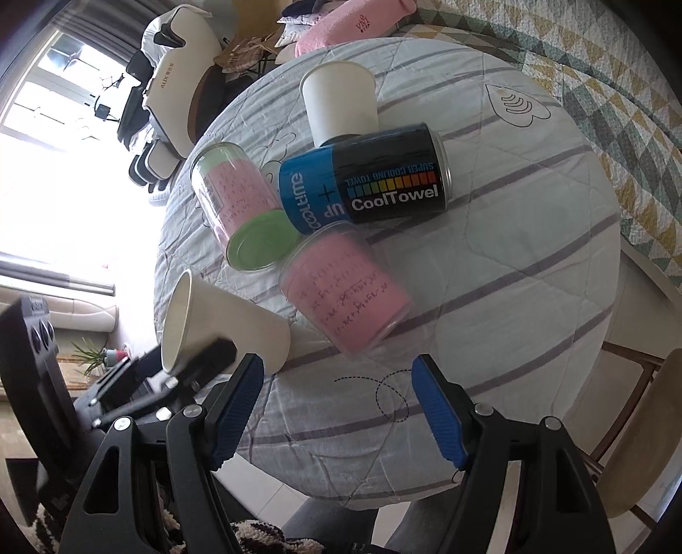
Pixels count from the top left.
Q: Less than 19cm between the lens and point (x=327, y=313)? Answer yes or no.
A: Yes.
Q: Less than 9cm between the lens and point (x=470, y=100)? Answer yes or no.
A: No.
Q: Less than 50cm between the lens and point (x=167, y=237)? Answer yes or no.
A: Yes.
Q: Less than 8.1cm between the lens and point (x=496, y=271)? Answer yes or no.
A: No.
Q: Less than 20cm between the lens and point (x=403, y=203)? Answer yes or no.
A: Yes.
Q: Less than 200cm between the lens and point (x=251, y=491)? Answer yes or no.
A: Yes.
